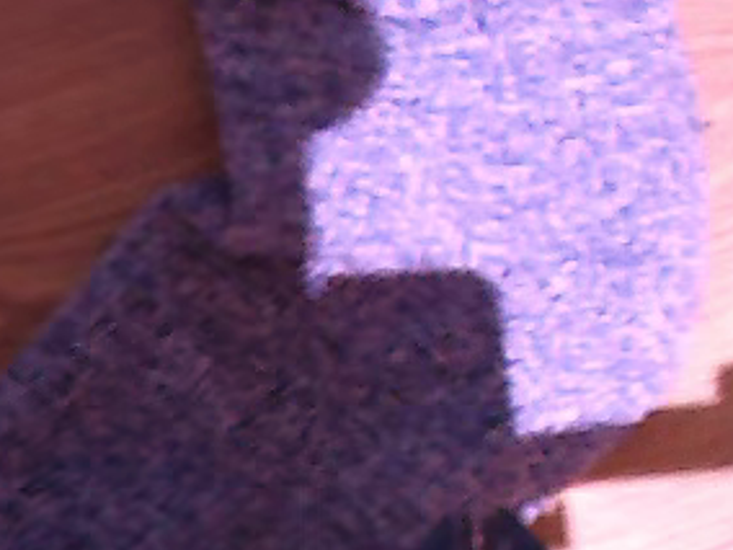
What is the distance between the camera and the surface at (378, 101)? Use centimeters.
20.1 cm
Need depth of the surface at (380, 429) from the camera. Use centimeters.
20.3 cm
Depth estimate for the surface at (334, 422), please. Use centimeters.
20.3 cm
